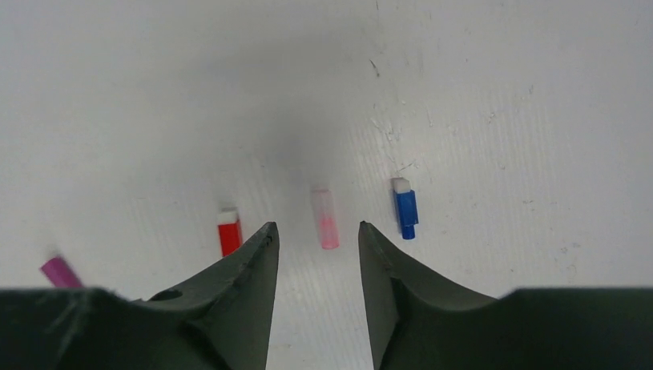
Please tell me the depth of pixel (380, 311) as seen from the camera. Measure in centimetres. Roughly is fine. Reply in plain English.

Close to 9 cm.

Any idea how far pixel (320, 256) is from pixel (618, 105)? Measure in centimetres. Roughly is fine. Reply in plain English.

roughly 23 cm

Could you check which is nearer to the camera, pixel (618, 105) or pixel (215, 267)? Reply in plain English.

Pixel (215, 267).

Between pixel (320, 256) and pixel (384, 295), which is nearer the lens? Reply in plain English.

Closer: pixel (384, 295)

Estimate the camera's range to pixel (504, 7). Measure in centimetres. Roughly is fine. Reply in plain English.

It's about 22 cm away.

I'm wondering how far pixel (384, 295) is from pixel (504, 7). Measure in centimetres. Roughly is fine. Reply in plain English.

The distance is about 22 cm.

